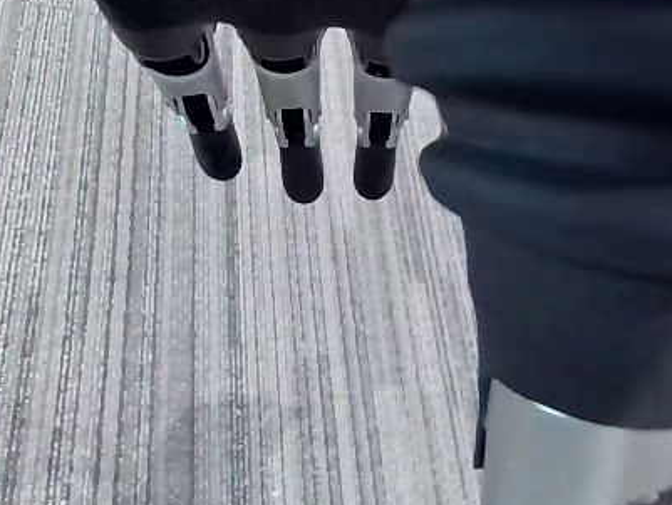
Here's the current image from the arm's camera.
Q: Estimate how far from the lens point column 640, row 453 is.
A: about 5.9 centimeters
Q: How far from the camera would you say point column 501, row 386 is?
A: about 6.5 centimeters
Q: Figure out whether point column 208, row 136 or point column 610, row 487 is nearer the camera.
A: point column 610, row 487
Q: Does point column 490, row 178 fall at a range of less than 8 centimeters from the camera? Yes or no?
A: yes
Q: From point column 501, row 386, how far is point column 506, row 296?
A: about 1.4 centimeters
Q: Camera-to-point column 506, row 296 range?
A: about 5.9 centimeters
